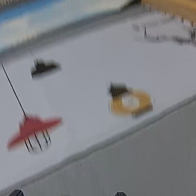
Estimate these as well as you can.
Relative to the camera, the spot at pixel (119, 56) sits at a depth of 42.8cm.
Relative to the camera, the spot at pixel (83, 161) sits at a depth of 24.7cm.
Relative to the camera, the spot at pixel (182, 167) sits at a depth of 22.4cm.
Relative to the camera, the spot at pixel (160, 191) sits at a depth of 20.6cm.
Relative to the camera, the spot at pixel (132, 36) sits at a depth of 49.4cm.
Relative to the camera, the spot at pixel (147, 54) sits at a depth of 42.1cm.
